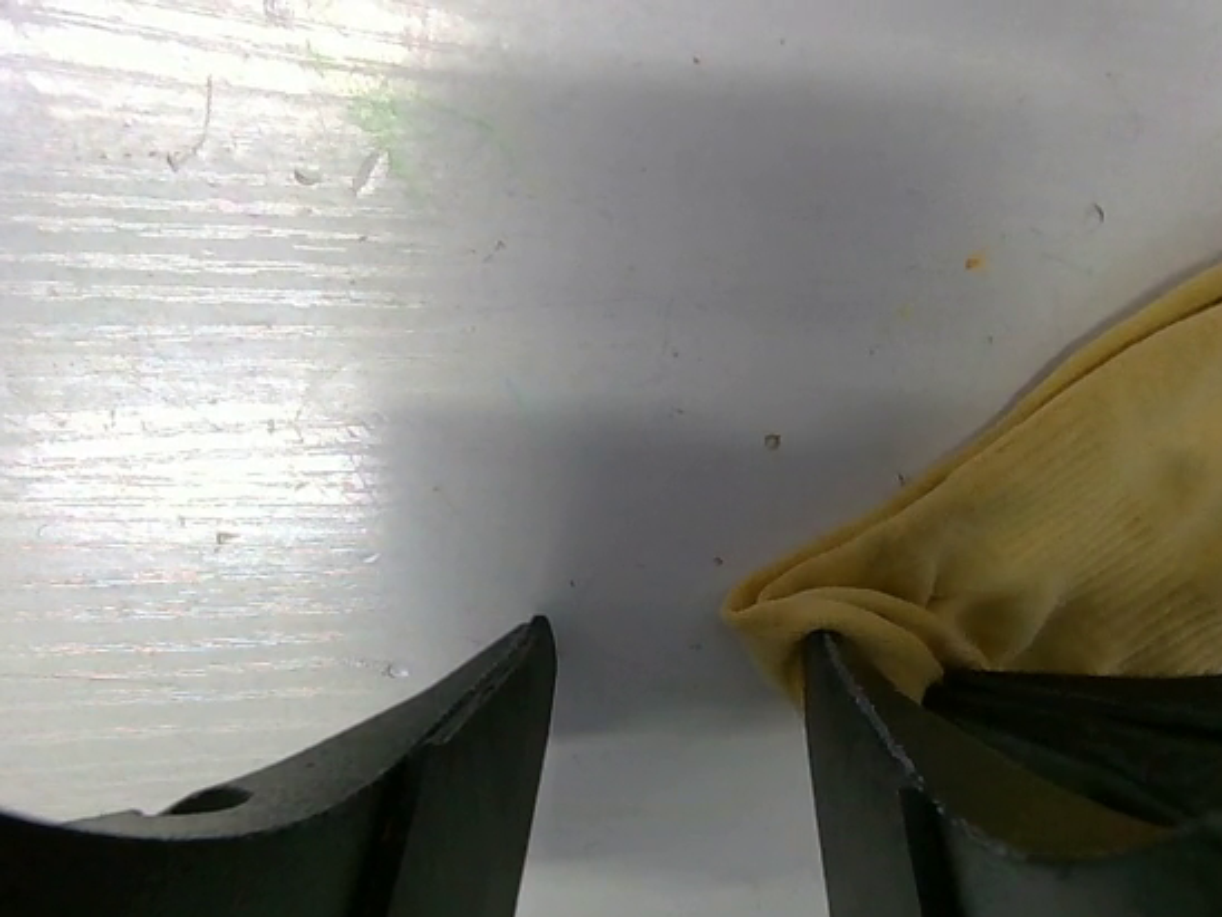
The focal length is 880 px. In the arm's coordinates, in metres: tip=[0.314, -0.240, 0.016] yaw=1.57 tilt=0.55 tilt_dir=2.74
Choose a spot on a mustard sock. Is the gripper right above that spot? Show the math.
Mustard sock: at (1211, 474)
Going straight down, the gripper lands at: (667, 625)
Gap right in the picture ≈ 0.096 m
Gap up in the picture ≈ 0.026 m
Picture right, in the arm's axes = (cos(yaw), sin(yaw)) = (cos(1.57), sin(1.57)) = (0.001, 1.000)
Picture up, in the arm's axes = (-sin(yaw), cos(yaw)) = (-1.000, 0.001)
Move = gap right × picture right + gap up × picture up = 0.096 × (0.001, 1.000) + 0.026 × (-1.000, 0.001) = (-0.026, 0.096) m
Goal = tip + move = (0.314, -0.240) + (-0.026, 0.096) = (0.288, -0.144) m
Length of the move = √((-0.026)² + 0.096²) = 0.099 m
Lined up (within 0.02 m)? 0.099 ≥ 0.02, so no
